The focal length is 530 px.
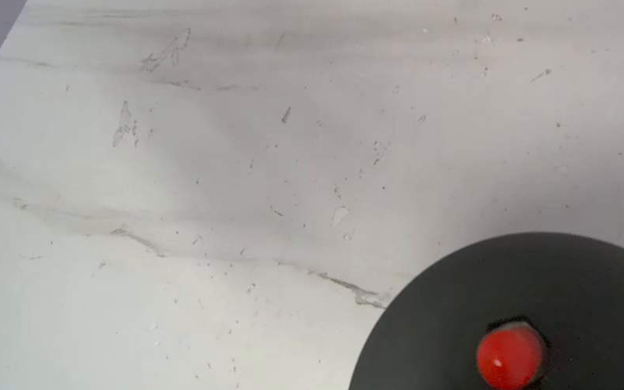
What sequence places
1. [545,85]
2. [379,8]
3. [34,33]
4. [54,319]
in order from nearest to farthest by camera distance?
[545,85] < [379,8] < [54,319] < [34,33]

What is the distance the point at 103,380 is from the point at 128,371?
0.068 feet

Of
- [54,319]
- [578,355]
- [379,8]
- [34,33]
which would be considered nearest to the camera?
[578,355]

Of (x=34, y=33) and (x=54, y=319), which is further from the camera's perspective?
(x=34, y=33)

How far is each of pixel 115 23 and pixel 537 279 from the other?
35.5cm

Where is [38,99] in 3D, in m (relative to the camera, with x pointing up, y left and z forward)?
(0.068, 0.204, 0.418)

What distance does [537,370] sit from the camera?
104mm

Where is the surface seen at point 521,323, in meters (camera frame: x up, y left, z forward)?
(-0.026, -0.046, 0.111)

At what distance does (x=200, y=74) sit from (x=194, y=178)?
0.206 feet

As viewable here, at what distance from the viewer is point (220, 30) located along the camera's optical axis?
1.098 feet

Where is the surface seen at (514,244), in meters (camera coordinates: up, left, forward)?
(-0.012, -0.053, 0.133)

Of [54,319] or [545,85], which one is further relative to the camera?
[54,319]

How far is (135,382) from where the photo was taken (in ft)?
1.03

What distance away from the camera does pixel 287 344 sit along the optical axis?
10.57 inches

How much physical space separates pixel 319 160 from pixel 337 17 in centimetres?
7.6

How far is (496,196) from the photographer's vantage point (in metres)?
0.23

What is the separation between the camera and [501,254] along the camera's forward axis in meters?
0.13

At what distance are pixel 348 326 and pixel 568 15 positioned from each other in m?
0.17

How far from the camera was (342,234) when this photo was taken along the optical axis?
0.868ft

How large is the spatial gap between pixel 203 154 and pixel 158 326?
0.10 metres

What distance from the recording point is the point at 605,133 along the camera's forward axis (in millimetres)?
210

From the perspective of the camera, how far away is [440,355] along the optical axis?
0.12 metres

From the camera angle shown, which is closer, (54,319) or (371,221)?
(371,221)
